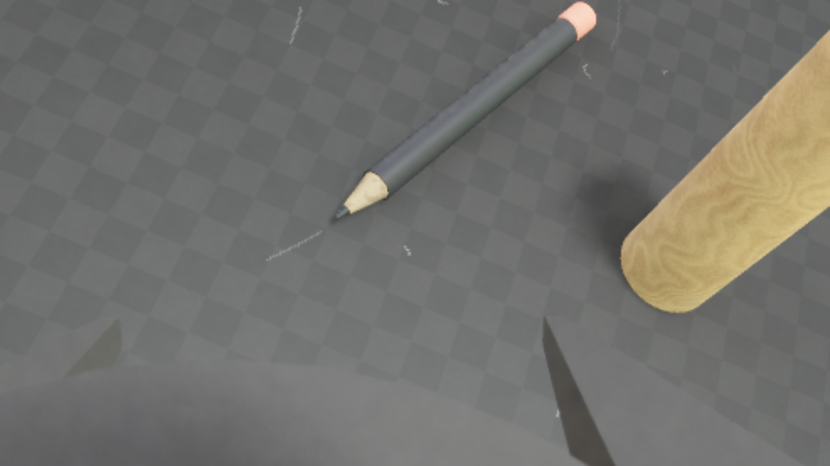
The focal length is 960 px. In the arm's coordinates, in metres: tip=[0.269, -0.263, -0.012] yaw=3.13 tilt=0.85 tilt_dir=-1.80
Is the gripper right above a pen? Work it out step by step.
Pen: pixel (468, 110)
Where the gripper would land if lowered vertically: (269, 456)
Gap right in the picture ≈ 0.042 m
Gap up in the picture ≈ 0.086 m
Picture right, in the arm's axes = (cos(yaw), sin(yaw)) = (cos(3.13), sin(3.13)) = (-1.000, 0.012)
Picture up, in the arm's axes = (-sin(yaw), cos(yaw)) = (-0.012, -1.000)
Move = gap right × picture right + gap up × picture up = 0.042 × (-1.000, 0.012) + 0.086 × (-0.012, -1.000) = (-0.043, -0.085) m
Target = tip + move = (0.269, -0.263) + (-0.043, -0.085) = (0.226, -0.348) m
Length of the move = √((-0.043)² + (-0.085)²) = 0.095 m
Lined up (within 0.02 m)? 0.095 ≥ 0.02, so no
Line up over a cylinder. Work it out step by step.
Cylinder: pixel (798, 150)
Where the gripper would land if lowered vertically: (269, 456)
Gap right in the picture ≈ 0.085 m
Gap up in the picture ≈ 0.045 m
Picture right, in the arm's axes = (cos(yaw), sin(yaw)) = (cos(3.13), sin(3.13)) = (-1.000, 0.012)
Picture up, in the arm's axes = (-sin(yaw), cos(yaw)) = (-0.012, -1.000)
Move = gap right × picture right + gap up × picture up = 0.085 × (-1.000, 0.012) + 0.045 × (-0.012, -1.000) = (-0.086, -0.044) m
Target = tip + move = (0.269, -0.263) + (-0.086, -0.044) = (0.183, -0.307) m
Length of the move = √((-0.086)² + (-0.044)²) = 0.097 m
Lined up already (within 0.02 m)? 0.097 ≥ 0.02, so no
